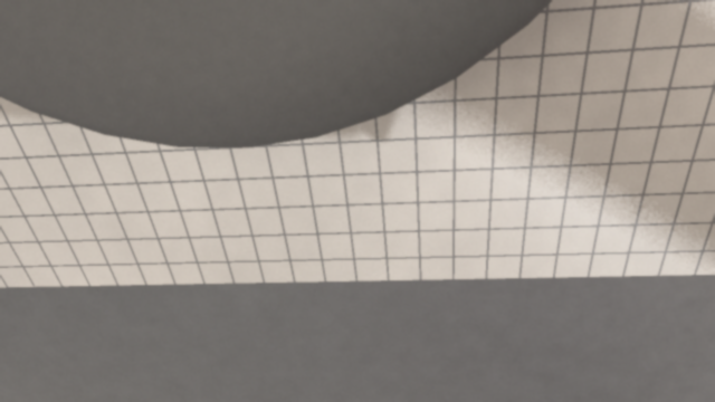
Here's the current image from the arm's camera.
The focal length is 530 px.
### Compared with pixel column 227, row 331, is pixel column 264, row 277 farther from the camera?
No

### What depth would a depth sensor at the camera report for pixel column 575, row 252 (meters)? A rough figure will do.
0.21 m

### the depth at pixel column 276, row 98 (meters)? A rough figure will do.
0.16 m

### distance camera pixel column 401, row 342
[meters] A rough figure will do.
1.21 m

### Estimate the camera's range to pixel column 203, row 290. [meters] A rough figure will do.
1.17 m

### Estimate how far from the lens pixel column 675, row 343 is. [meters] A rough figure will do.
1.15 m

### How far is pixel column 276, row 98 away from pixel column 227, row 331 (meters)? A rough figure will do.
1.16 m

